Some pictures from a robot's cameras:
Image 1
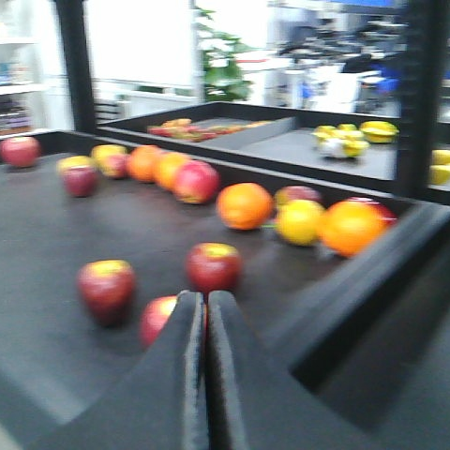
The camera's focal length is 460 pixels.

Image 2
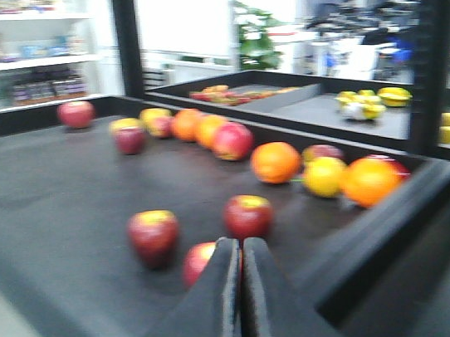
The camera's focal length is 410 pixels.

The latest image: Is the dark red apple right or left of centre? left
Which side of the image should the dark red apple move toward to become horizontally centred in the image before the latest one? right
